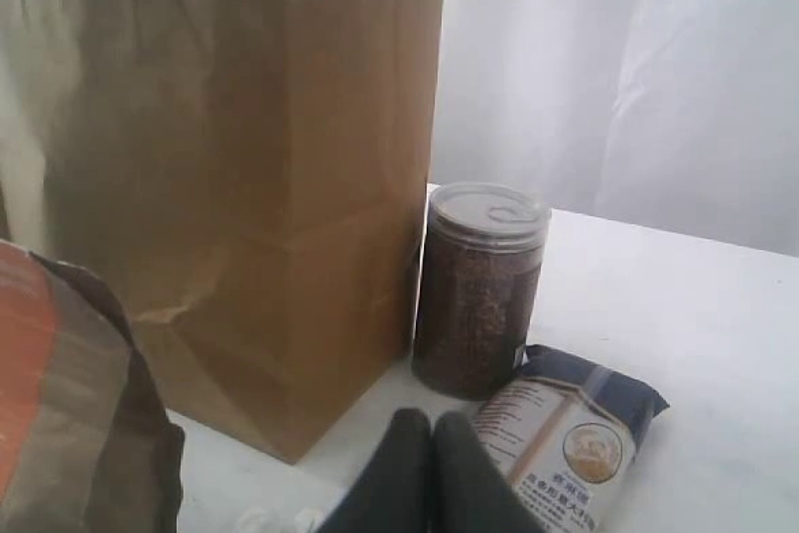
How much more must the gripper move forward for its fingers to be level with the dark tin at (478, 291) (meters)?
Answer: Approximately 0.266 m.
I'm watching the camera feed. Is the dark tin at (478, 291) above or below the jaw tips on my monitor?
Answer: In the frame, the dark tin at (478, 291) is above the jaw tips.
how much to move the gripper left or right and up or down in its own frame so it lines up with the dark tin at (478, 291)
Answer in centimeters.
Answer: Shift 3.1 cm to the right and 7.1 cm down.
